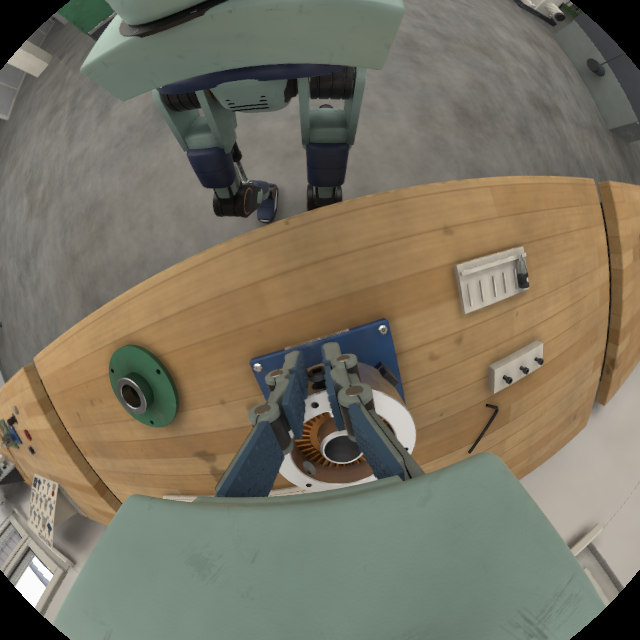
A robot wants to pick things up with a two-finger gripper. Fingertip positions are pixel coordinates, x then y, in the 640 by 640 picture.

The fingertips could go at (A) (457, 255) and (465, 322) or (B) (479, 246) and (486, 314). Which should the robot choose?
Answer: B

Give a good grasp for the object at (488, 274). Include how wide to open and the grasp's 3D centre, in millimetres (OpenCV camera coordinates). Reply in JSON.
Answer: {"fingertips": [[488, 245], [498, 307]], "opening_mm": 82, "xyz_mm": [222, -54, 253]}

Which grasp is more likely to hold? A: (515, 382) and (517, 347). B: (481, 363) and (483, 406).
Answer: A

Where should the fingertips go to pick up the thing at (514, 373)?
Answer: [[516, 343], [517, 385]]

